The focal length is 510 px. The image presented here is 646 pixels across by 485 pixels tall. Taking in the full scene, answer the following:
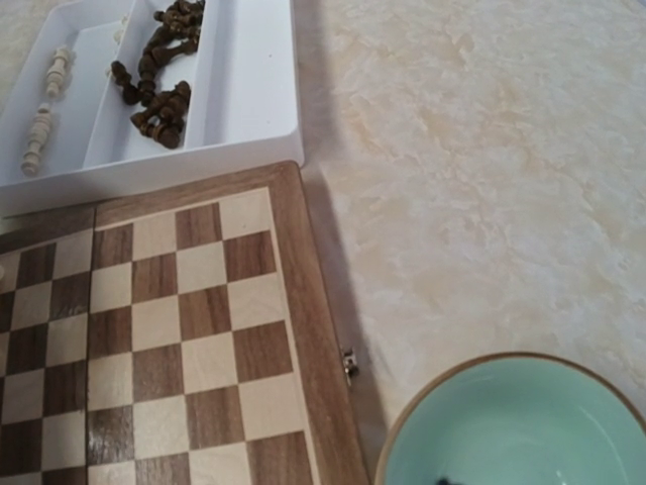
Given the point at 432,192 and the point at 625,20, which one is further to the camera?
the point at 625,20

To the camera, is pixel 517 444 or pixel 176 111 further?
pixel 176 111

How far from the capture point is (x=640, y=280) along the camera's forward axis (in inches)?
11.33

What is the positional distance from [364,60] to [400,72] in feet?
0.12

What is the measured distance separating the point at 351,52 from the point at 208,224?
21.7cm

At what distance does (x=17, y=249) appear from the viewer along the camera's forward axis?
1.091 ft

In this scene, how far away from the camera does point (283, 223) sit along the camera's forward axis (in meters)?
0.31

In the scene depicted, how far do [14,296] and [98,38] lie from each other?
12.64 inches

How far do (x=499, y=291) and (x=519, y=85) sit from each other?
0.19 metres

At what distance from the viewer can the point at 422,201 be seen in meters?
0.34

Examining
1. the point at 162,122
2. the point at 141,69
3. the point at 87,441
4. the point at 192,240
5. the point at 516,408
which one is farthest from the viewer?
the point at 141,69

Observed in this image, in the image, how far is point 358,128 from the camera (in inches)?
15.09

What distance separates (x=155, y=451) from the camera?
24.7cm

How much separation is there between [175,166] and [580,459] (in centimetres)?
30.2

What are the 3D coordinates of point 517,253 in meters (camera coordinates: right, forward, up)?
(0.124, 0.310, -0.006)

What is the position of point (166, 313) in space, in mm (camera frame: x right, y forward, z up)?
(-88, 290, -41)

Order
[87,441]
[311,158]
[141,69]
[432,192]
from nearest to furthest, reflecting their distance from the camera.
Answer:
[87,441], [432,192], [311,158], [141,69]

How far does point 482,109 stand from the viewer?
1.243ft

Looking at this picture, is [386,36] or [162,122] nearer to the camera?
[162,122]

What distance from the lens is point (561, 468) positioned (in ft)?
0.70

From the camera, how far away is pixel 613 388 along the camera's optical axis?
20.0cm

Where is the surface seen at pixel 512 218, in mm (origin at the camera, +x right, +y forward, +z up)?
(127, 324, 16)

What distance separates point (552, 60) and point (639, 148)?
0.364ft
